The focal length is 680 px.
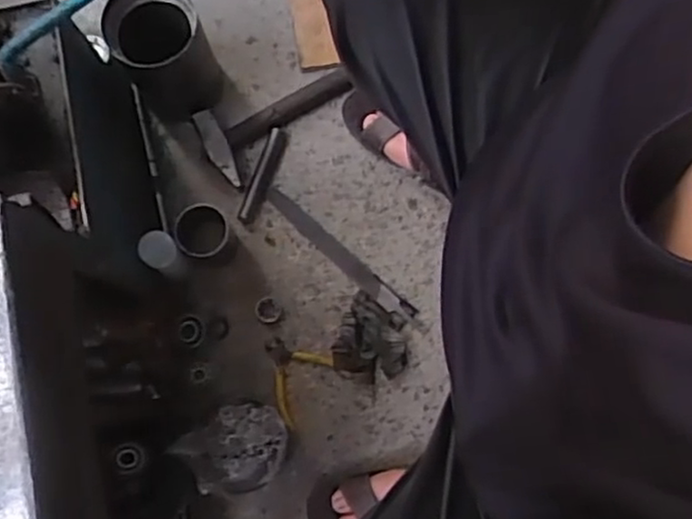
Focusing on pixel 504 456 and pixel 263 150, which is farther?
pixel 263 150

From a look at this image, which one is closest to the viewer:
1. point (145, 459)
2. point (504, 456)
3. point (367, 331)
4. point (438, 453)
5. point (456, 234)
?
point (504, 456)

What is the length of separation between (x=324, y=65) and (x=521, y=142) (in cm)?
59.8

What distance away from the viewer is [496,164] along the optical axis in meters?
0.49

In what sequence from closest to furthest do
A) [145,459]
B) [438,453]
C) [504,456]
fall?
[504,456], [438,453], [145,459]

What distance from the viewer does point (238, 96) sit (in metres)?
1.00

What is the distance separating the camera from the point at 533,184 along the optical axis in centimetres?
41.6

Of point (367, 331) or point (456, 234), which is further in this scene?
point (367, 331)

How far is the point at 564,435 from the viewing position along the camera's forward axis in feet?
1.15

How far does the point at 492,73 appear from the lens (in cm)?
54.2

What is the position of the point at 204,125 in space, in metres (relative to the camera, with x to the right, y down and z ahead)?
(-0.198, -0.188, 0.959)

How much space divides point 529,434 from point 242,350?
0.61 metres

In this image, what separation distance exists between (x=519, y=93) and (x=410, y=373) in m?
0.48

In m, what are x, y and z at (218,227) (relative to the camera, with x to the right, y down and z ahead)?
(-0.179, -0.045, 0.958)

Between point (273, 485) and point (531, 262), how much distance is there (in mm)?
607

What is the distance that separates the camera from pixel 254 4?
102.9 centimetres

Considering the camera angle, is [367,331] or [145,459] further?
[367,331]

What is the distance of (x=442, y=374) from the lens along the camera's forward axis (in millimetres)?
928

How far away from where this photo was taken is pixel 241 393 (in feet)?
3.03

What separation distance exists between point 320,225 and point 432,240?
159mm

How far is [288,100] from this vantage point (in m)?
0.98

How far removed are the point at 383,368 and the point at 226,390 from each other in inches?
8.40

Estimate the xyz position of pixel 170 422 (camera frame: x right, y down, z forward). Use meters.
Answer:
(-0.222, 0.206, 0.863)
